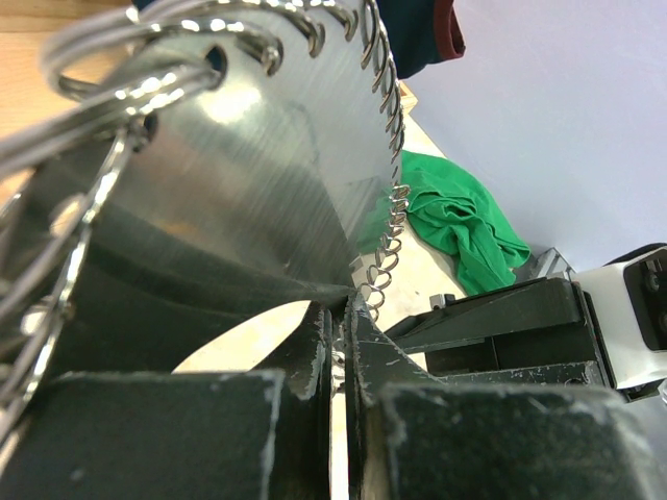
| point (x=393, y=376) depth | 0.079 meters |
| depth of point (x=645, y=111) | 0.571 meters |
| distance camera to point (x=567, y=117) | 0.625 meters |
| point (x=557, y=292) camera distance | 0.199 meters |
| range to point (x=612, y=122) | 0.596 meters |
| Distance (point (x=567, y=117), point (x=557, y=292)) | 0.542 meters |
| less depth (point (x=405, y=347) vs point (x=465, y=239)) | point (x=405, y=347) |
